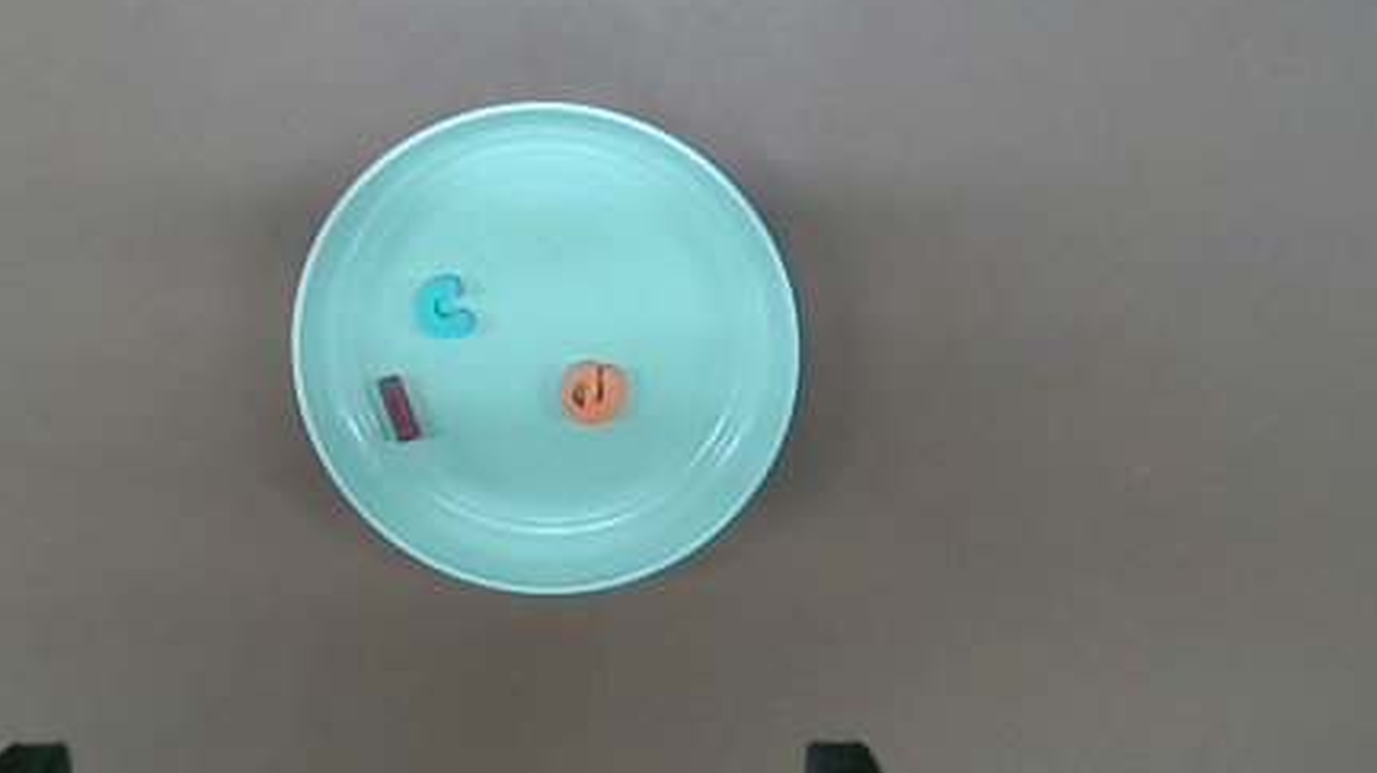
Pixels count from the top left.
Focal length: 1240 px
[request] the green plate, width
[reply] Probably around 19.6 centimeters.
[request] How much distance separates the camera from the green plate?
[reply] Estimated at 49.0 centimeters.
